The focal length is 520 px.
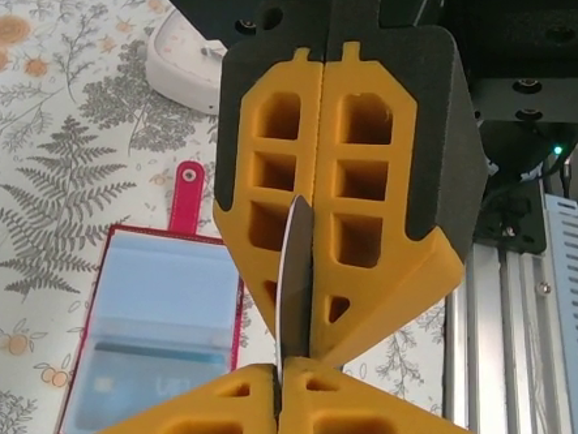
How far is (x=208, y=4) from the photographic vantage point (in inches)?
5.09

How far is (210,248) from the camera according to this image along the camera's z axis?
1.251 feet

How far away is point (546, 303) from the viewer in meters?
0.425

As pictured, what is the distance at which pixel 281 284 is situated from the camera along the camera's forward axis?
9.8 cm

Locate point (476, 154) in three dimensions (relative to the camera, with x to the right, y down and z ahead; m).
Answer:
(0.041, -0.014, 0.114)

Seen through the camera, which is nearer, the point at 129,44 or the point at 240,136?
the point at 240,136

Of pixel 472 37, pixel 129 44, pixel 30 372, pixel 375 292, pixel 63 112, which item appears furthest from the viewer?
pixel 129 44

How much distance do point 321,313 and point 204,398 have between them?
0.121 feet

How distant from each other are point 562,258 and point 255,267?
0.415 metres

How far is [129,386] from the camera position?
0.324 m

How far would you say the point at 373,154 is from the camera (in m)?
0.101

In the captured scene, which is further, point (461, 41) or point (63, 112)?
point (63, 112)

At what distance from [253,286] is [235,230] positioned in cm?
1.3

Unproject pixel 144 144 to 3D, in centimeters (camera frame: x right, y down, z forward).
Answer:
(-12.2, -6.1, 42.4)

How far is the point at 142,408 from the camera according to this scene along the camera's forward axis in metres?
0.319

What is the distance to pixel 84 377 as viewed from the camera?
323mm

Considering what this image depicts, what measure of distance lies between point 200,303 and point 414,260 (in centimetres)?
28.0

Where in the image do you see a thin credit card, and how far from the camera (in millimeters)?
(294, 275), 102 millimeters
